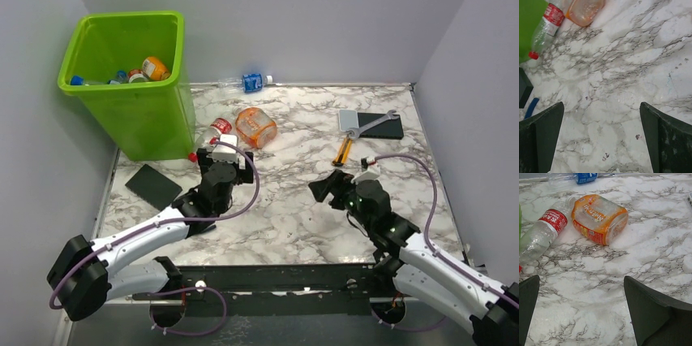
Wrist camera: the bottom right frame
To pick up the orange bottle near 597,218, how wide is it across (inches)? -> About 5.8 inches.
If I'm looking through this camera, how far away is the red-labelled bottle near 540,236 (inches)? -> About 13.1 inches.
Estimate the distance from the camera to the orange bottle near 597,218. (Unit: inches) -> About 14.5 inches.
